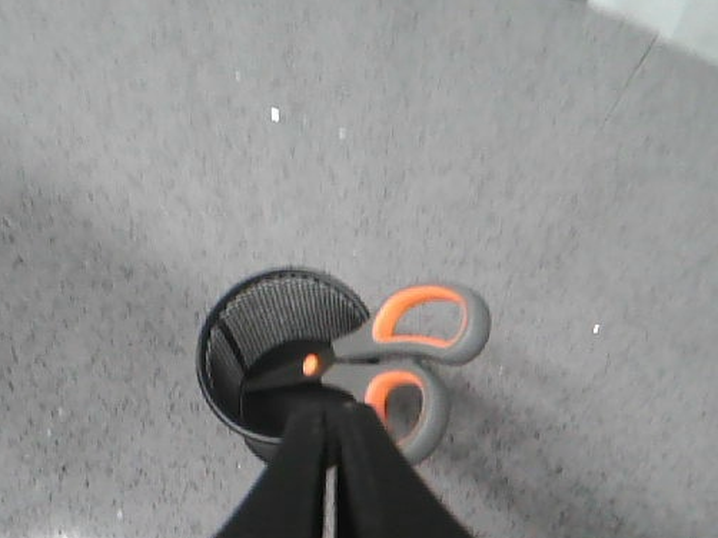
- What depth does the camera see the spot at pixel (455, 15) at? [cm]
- 55.3 centimetres
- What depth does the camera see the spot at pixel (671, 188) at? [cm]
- 48.3 centimetres
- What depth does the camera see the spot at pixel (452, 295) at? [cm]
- 28.6 centimetres
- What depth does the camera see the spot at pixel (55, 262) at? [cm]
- 46.8 centimetres
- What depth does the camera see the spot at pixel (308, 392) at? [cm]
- 42.4 centimetres
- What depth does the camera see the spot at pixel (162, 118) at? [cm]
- 51.8 centimetres
